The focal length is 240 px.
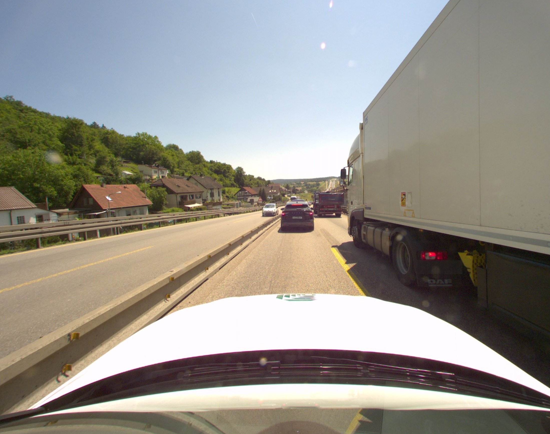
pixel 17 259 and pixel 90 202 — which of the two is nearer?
pixel 17 259

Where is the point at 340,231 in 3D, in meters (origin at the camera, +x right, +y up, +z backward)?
(3.41, -0.74, -12.30)

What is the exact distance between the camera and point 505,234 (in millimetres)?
2104

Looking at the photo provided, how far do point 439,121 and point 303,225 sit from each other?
9671 millimetres

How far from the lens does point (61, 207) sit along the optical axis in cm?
4805

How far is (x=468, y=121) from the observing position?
2.44 meters

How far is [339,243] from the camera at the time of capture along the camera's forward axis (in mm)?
8915

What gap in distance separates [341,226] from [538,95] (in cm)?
1333

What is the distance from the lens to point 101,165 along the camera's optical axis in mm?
83261

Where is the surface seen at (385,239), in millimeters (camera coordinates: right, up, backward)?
(2443, -483, -5181)

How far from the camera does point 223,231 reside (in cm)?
1391

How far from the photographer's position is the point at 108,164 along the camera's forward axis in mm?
83128

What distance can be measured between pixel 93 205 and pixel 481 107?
5612 cm

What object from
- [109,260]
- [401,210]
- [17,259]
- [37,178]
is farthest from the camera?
[37,178]

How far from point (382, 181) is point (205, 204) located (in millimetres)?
76019

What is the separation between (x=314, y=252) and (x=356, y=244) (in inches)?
58.5

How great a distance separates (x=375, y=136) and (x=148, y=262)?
655cm

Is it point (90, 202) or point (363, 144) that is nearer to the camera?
point (363, 144)

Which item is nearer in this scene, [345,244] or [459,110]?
[459,110]

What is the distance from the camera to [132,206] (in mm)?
50275

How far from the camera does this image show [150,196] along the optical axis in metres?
58.8

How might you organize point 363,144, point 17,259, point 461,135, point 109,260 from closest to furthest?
point 461,135 < point 363,144 < point 109,260 < point 17,259

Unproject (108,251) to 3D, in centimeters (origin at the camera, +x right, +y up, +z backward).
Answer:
(-539, -111, -850)
